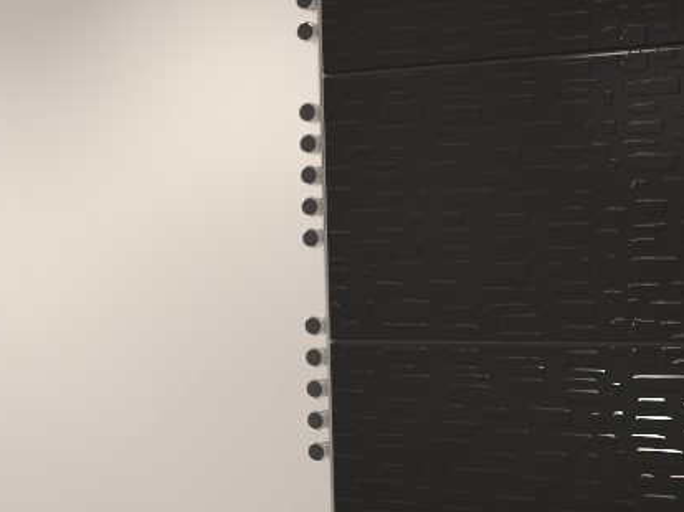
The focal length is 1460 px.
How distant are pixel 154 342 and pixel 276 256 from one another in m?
0.33

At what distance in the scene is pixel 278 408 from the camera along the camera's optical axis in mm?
2886

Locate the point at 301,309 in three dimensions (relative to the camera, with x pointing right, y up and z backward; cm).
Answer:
(-8, -10, -286)

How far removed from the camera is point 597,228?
4.73ft

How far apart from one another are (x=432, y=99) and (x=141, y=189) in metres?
1.58

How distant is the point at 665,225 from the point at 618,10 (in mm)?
210

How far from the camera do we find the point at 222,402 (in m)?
2.93

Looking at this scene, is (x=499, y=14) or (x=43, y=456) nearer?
(x=499, y=14)

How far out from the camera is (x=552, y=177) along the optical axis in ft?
4.78

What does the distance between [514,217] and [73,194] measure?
175 centimetres

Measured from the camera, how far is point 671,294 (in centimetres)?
141

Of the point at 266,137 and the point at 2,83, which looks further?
the point at 2,83

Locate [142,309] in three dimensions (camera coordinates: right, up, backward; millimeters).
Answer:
(-410, -111, -2997)

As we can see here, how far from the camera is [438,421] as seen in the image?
4.94 feet

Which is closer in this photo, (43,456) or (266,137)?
(266,137)

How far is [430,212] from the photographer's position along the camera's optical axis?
150 centimetres

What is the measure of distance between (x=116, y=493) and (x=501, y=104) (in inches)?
70.7

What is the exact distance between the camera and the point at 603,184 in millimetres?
1437

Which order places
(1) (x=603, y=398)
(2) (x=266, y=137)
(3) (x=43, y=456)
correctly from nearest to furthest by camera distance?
(1) (x=603, y=398), (2) (x=266, y=137), (3) (x=43, y=456)

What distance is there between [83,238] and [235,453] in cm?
56

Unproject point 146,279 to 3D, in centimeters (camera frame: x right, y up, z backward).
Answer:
(-40, -5, -299)

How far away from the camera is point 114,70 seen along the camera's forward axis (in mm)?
3015

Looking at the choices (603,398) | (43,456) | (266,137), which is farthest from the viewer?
(43,456)
